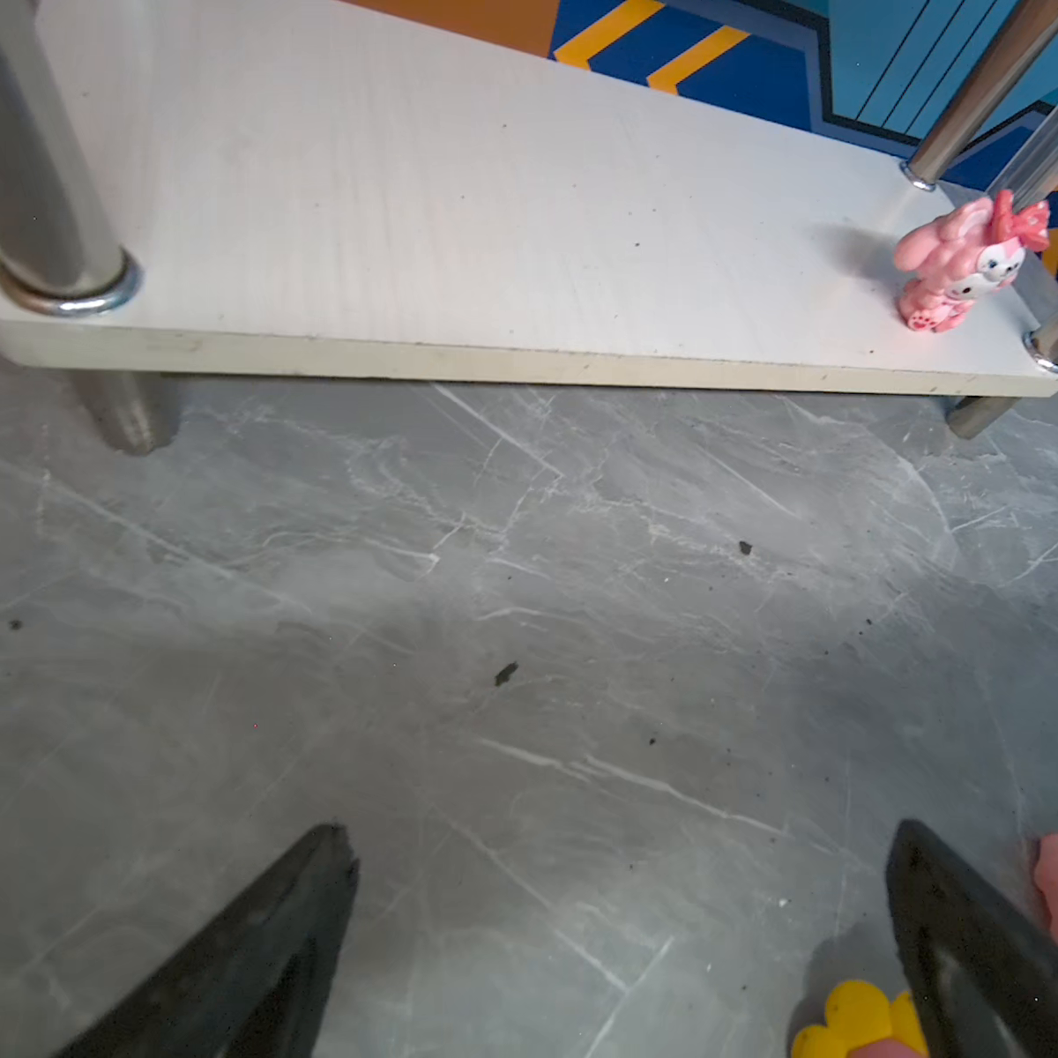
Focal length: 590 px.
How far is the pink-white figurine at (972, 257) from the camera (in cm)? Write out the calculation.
Physical size ≈ 4.2 cm
Opposite edges: (950, 212), (989, 291)
Apparent size = √((989 − 950)² + (291 − 212)²) = 88 px
Distance = focal length × physical size ÷ apparent size = 590 × 4.2 ÷ 88 = 28.2 cm
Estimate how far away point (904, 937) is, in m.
0.090
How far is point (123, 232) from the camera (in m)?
0.176
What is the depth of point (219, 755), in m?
0.179
